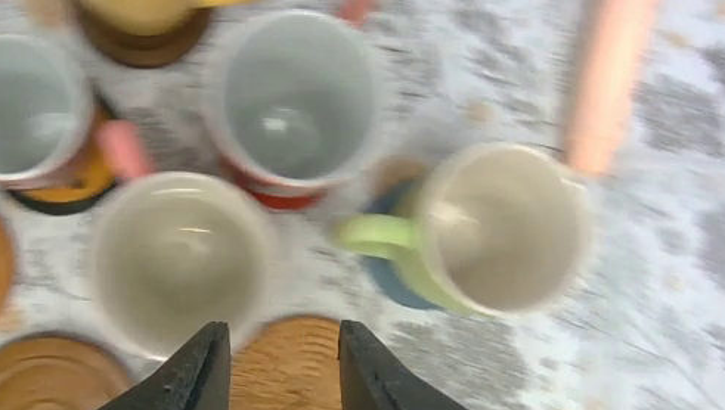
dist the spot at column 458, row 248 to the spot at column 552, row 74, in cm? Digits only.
13.2

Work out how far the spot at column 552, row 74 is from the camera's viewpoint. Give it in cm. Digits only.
43.9

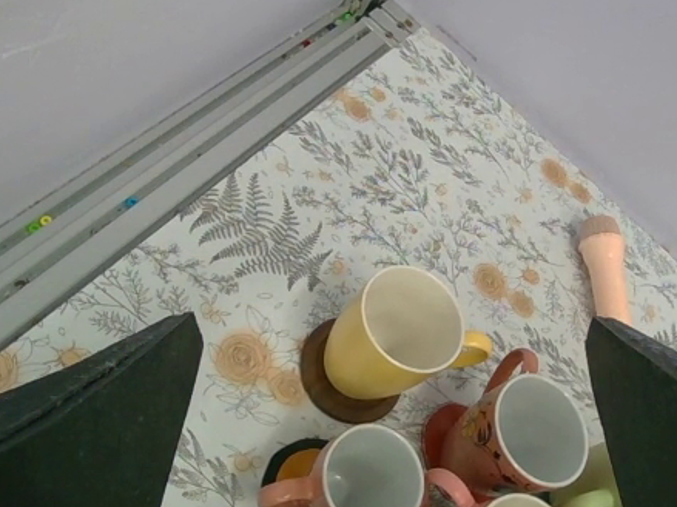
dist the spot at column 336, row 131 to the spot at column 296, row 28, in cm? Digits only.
15.4

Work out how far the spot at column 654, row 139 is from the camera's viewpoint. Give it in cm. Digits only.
72.9

